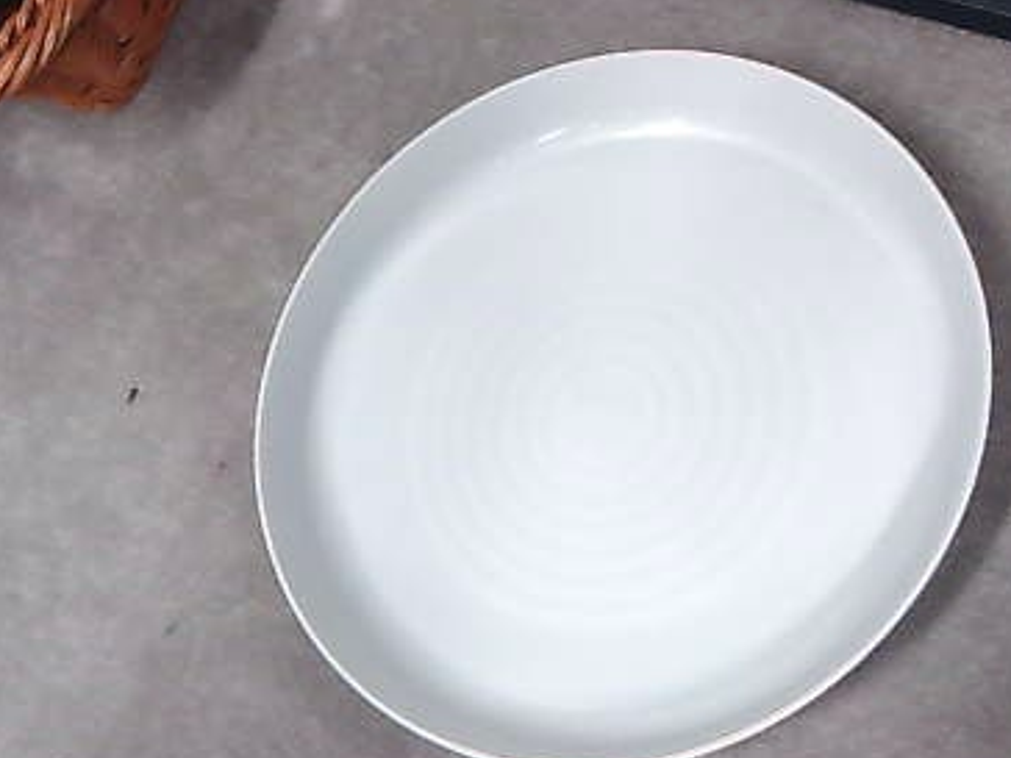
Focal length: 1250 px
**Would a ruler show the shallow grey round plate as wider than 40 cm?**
No.

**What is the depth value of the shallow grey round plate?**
That's 32.0 cm.

